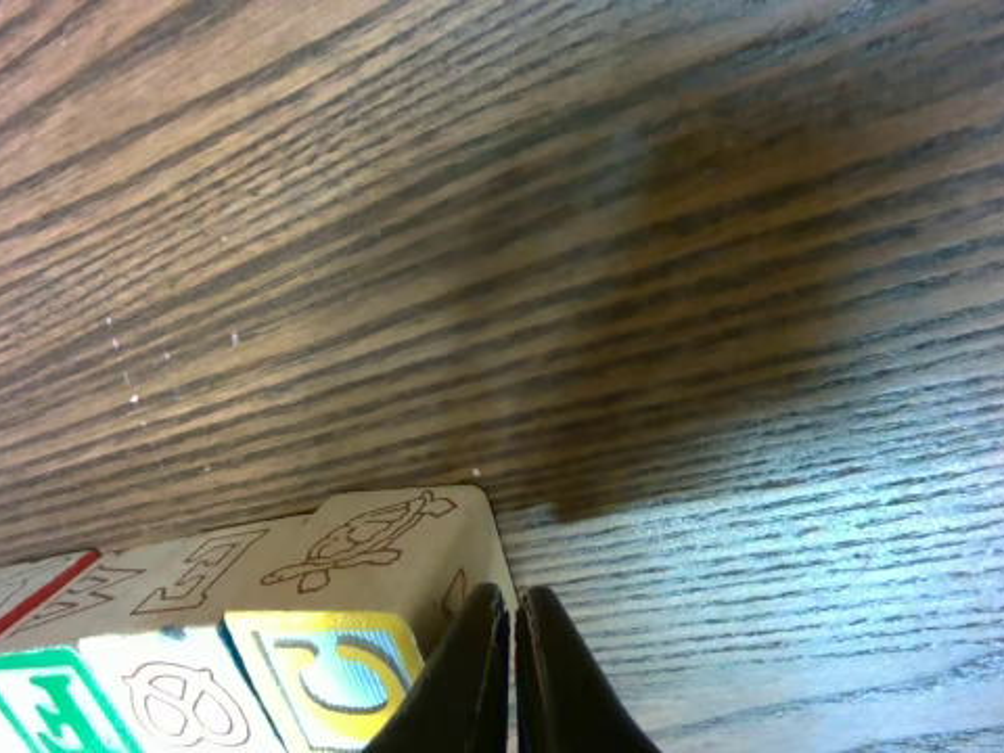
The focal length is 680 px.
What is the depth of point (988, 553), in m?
0.092
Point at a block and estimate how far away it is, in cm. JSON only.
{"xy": [350, 603], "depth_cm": 8.6}
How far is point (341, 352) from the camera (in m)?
0.108
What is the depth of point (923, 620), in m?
0.098
